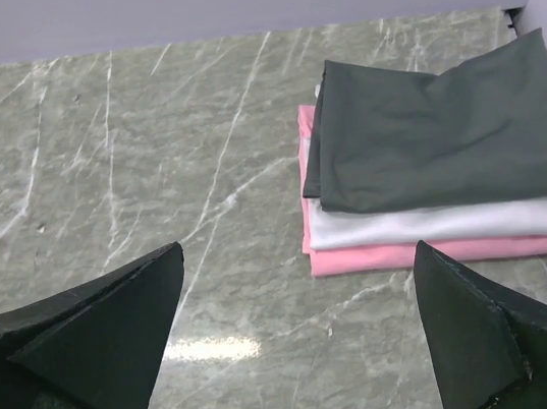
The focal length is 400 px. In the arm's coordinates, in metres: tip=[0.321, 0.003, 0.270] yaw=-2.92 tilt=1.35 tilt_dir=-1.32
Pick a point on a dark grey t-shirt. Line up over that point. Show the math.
Dark grey t-shirt: pixel (445, 125)
Spot straight below the gripper: (341, 347)
Offset right in the picture ≈ 0.118 m
Offset up in the picture ≈ 0.211 m
Picture right, in the arm's axes = (cos(yaw), sin(yaw)) = (cos(-2.92), sin(-2.92)) = (-0.976, -0.220)
Picture up, in the arm's axes = (-sin(yaw), cos(yaw)) = (0.220, -0.976)
Move = offset right × picture right + offset up × picture up = 0.118 × (-0.976, -0.220) + 0.211 × (0.220, -0.976) = (-0.069, -0.232) m
Goal = tip + move = (0.321, 0.003) + (-0.069, -0.232) = (0.252, -0.229) m
Distance to move = √((-0.069)² + (-0.232)²) = 0.242 m
Lined up before moving (within 0.02 m)? 0.242 ≥ 0.02, so no
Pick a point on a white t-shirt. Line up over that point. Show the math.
White t-shirt: pixel (455, 222)
Spot straight below the gripper: (341, 347)
Offset right in the picture ≈ 0.114 m
Offset up in the picture ≈ 0.106 m
Picture right, in the arm's axes = (cos(yaw), sin(yaw)) = (cos(-2.92), sin(-2.92)) = (-0.976, -0.220)
Picture up, in the arm's axes = (-sin(yaw), cos(yaw)) = (0.220, -0.976)
Move = offset right × picture right + offset up × picture up = 0.114 × (-0.976, -0.220) + 0.106 × (0.220, -0.976) = (-0.088, -0.129) m
Goal = tip + move = (0.321, 0.003) + (-0.088, -0.129) = (0.233, -0.126) m
Distance to move = √((-0.088)² + (-0.129)²) = 0.156 m
Lined up before moving (within 0.02 m)? 0.156 ≥ 0.02, so no
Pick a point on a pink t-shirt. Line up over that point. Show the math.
Pink t-shirt: pixel (374, 256)
Spot straight below the gripper: (341, 347)
Offset right in the picture ≈ 0.036 m
Offset up in the picture ≈ 0.082 m
Picture right, in the arm's axes = (cos(yaw), sin(yaw)) = (cos(-2.92), sin(-2.92)) = (-0.976, -0.220)
Picture up, in the arm's axes = (-sin(yaw), cos(yaw)) = (0.220, -0.976)
Move = offset right × picture right + offset up × picture up = 0.036 × (-0.976, -0.220) + 0.082 × (0.220, -0.976) = (-0.017, -0.088) m
Goal = tip + move = (0.321, 0.003) + (-0.017, -0.088) = (0.304, -0.085) m
Distance to move = √((-0.017)² + (-0.088)²) = 0.090 m
Lined up before moving (within 0.02 m)? 0.090 ≥ 0.02, so no
